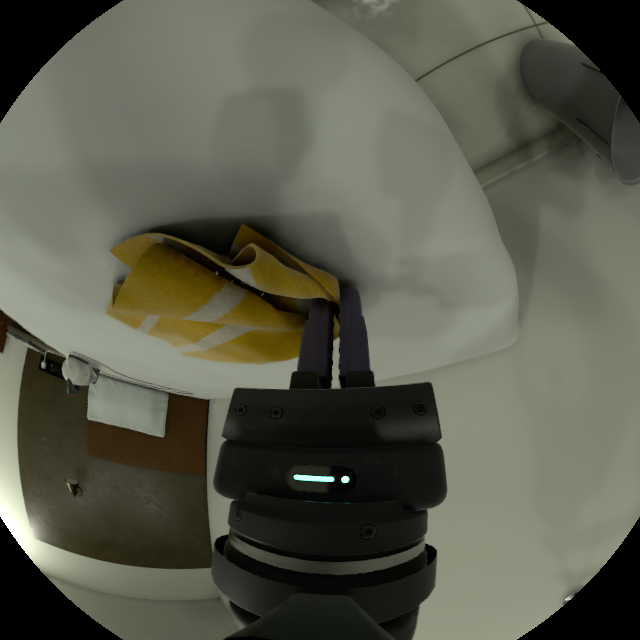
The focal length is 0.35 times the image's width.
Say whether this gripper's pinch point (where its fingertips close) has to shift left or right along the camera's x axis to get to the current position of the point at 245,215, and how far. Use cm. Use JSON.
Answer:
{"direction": "left", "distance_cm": 4.0}

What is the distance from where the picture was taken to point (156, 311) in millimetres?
98

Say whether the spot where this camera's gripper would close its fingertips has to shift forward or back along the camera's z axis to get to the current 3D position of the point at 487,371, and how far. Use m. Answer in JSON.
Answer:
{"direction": "forward", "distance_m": 0.188}

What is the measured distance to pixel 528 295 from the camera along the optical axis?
281 mm

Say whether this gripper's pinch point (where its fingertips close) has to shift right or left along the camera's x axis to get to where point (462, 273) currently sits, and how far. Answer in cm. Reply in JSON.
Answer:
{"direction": "right", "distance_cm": 7.4}

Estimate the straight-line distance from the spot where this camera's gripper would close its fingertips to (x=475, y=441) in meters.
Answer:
0.382

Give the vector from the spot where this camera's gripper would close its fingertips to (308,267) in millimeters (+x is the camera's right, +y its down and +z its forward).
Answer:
(-15, -12, -30)

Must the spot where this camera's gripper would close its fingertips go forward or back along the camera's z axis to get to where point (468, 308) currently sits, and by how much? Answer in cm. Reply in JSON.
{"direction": "forward", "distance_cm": 2.3}

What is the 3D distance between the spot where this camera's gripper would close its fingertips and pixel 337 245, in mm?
38

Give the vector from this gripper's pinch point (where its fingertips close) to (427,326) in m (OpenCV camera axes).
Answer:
(0.086, 0.017, 0.057)

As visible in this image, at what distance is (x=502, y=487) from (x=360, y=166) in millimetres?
469

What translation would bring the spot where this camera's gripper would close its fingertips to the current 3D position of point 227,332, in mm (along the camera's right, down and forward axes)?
(-76, 20, 24)

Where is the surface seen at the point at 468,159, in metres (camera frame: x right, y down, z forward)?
(0.362, -0.392, 0.369)

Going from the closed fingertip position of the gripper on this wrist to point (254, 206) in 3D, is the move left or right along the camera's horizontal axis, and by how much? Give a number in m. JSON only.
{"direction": "left", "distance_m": 0.035}

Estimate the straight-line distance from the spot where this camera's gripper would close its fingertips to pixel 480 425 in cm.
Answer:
37.3

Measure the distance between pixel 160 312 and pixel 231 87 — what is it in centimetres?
10.7

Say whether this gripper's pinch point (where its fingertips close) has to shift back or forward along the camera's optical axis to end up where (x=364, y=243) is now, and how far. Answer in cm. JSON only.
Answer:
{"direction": "back", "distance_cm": 3.2}

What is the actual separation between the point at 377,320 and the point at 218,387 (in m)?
0.638

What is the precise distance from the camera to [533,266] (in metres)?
0.277

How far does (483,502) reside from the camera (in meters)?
0.227
